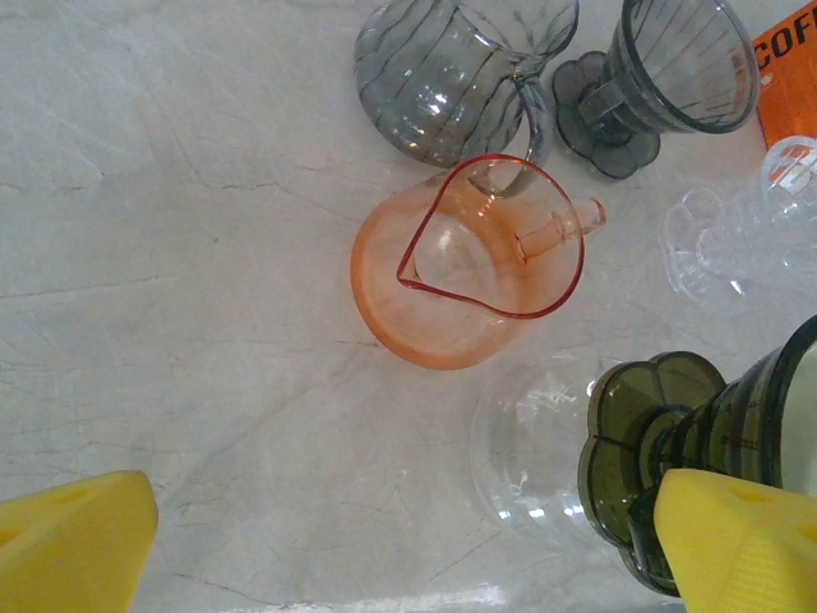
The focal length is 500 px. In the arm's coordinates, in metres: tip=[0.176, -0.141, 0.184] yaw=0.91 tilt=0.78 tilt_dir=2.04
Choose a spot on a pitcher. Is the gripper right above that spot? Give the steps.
Pitcher: at (447, 69)
Spot straight below the gripper: (271, 456)
Gap right in the picture ~ 0.065 m
Gap up in the picture ~ 0.184 m
Picture right, in the arm's axes = (cos(yaw), sin(yaw)) = (cos(0.91), sin(0.91)) = (0.614, 0.790)
Picture up, in the arm's axes = (-sin(yaw), cos(yaw)) = (-0.790, 0.614)
Move = gap right * picture right + gap up * picture up = 0.065 * (0.614, 0.790) + 0.184 * (-0.790, 0.614) = (-0.105, 0.164) m
Target = tip + move = (0.176, -0.141) + (-0.105, 0.164) = (0.071, 0.023) m
Distance to move = sqrt((-0.105)**2 + 0.164**2) = 0.195 m
Lined up (within 0.02 m)? 0.195 >= 0.02, so no
